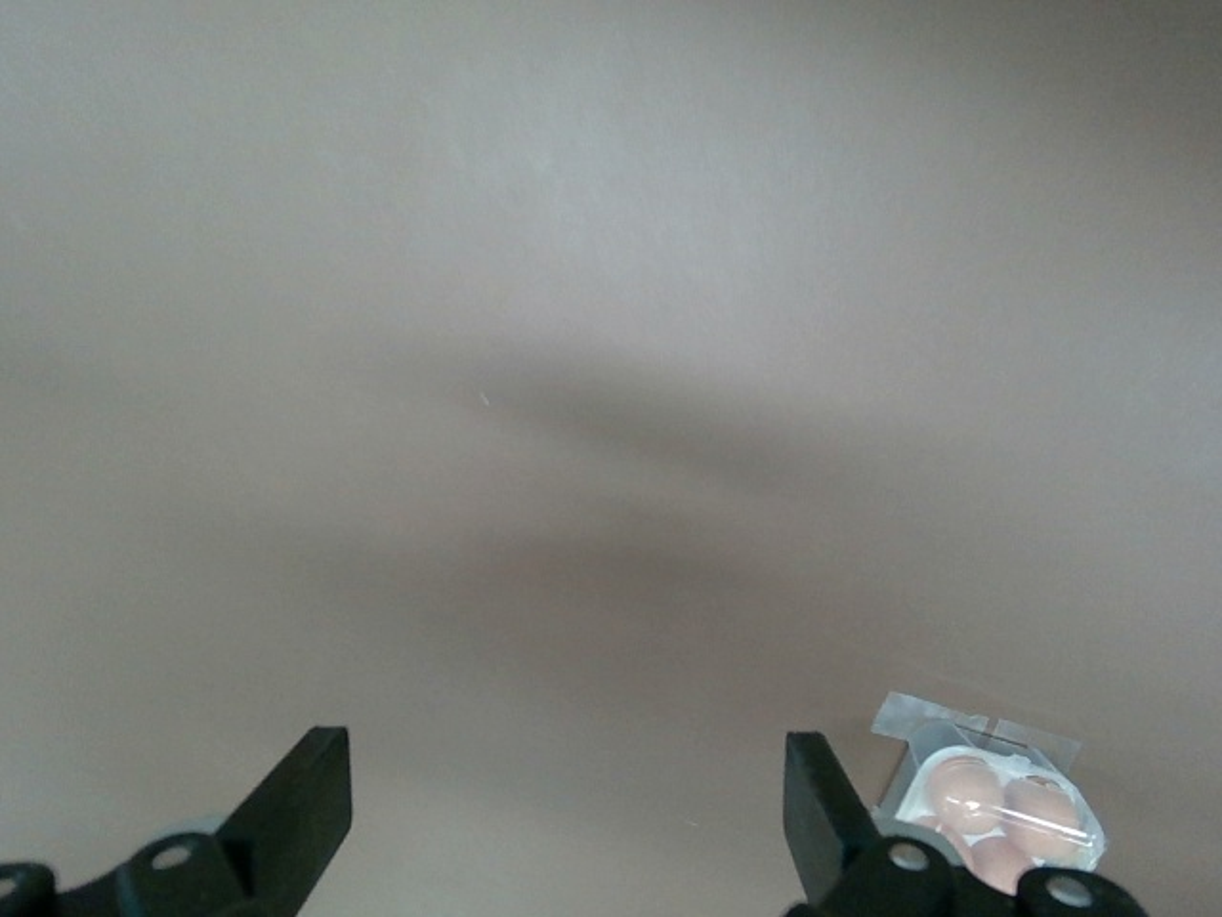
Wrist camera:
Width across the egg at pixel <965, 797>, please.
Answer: It's about 4.2 cm across.
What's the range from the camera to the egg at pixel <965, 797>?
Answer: 42.8 cm or so.
